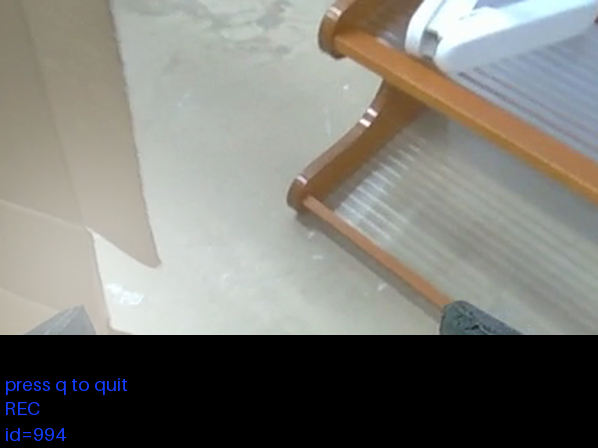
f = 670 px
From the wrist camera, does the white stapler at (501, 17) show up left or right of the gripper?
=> Right
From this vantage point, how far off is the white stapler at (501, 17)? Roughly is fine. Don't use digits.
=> Three hundred eighty-seven millimetres
